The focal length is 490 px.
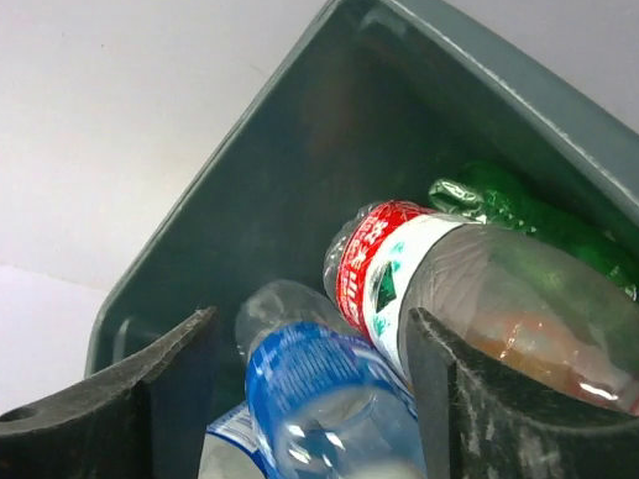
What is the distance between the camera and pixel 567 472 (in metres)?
0.050

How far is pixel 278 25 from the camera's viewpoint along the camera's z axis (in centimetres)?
27.0

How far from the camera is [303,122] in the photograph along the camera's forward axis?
0.248 metres

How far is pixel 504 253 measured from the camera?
15.4cm

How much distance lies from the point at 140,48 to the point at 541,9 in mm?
227

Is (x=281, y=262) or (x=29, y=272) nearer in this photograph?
(x=281, y=262)

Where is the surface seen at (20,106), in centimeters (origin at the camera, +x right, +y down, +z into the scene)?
(-22.7, -10.1, 37.3)

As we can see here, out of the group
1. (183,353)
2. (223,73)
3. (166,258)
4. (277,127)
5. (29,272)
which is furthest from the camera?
(29,272)

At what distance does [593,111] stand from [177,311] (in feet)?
0.878

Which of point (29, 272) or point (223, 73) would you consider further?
point (29, 272)

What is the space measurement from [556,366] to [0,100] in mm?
412

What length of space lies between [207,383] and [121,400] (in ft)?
0.173

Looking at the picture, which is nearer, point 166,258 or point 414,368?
point 414,368

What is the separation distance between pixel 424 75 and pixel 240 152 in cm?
9.9

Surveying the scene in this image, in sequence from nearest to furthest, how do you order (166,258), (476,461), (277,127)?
(476,461) → (277,127) → (166,258)

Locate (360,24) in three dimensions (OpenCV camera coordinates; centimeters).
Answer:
(1.8, -9.6, 21.8)

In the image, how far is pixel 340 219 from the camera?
289 millimetres

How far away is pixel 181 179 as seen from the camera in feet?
1.473

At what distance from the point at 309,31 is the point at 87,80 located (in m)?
0.190

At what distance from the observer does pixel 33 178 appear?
484 mm

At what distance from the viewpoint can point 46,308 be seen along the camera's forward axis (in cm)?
78.6

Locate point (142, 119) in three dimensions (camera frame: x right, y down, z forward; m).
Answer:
(-0.133, -0.090, 0.370)

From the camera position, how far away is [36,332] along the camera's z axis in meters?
0.768
